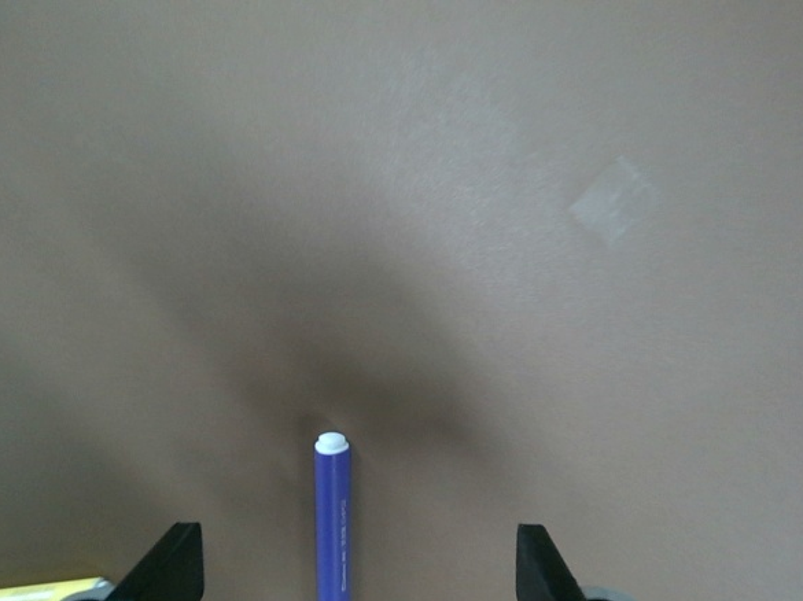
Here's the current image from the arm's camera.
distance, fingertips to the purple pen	8 cm
